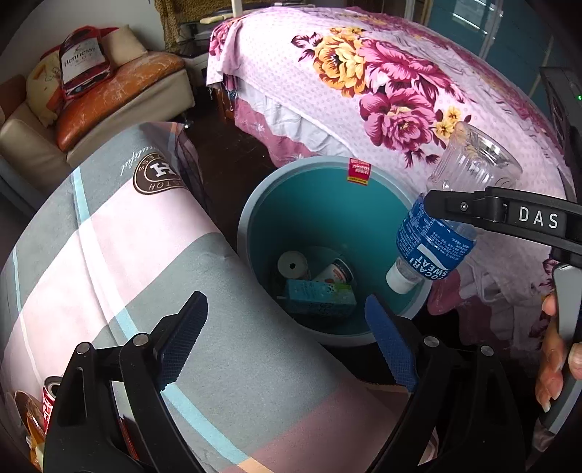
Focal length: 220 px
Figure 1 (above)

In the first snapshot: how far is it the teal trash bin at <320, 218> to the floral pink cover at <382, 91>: 235 millimetres.
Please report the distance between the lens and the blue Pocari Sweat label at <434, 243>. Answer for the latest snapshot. 133 millimetres.
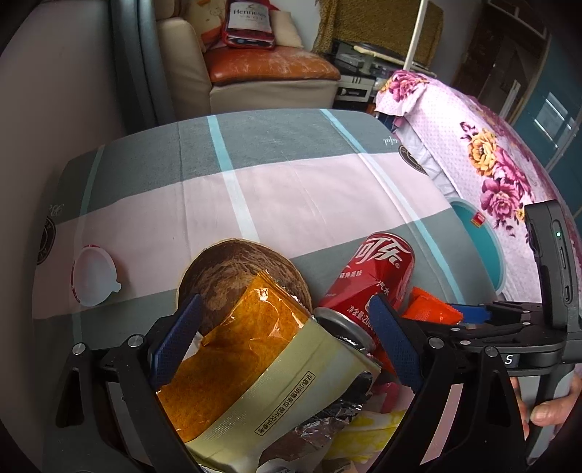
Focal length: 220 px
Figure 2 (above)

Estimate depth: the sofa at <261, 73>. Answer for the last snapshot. 743 millimetres.
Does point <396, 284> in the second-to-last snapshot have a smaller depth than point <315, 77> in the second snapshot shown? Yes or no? Yes.
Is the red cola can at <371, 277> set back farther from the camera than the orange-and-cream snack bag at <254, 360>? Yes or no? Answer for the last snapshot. Yes.
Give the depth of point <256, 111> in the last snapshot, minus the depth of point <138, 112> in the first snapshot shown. -322 millimetres.
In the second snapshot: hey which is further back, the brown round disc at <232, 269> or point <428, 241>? Point <428, 241>.
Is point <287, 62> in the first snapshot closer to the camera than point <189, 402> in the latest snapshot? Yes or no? No.
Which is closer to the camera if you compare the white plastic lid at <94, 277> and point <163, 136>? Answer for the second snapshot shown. The white plastic lid at <94, 277>.
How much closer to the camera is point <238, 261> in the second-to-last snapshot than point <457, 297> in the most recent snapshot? 31 millimetres.
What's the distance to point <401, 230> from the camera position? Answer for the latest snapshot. 246 millimetres.
